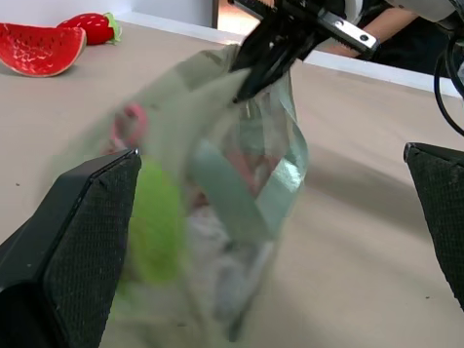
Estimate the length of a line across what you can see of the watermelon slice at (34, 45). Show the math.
Physical span ≈ 7.6 cm
Edge pixels: (32, 76), (36, 27)
Span in pixels = sqrt((36 - 32)^2 + (76 - 27)^2) = 49 px
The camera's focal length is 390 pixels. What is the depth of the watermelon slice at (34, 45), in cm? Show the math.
Distance = focal length * physical span / span in pixels = 390 * 7.6 / 49 = 60.5 cm
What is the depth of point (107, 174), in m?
0.082
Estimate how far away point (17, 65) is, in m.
0.584
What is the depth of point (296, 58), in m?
0.271
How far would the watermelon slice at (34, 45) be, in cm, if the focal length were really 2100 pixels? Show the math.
Distance = focal length * physical span / span in pixels = 2100 * 7.6 / 49 = 325.7 cm
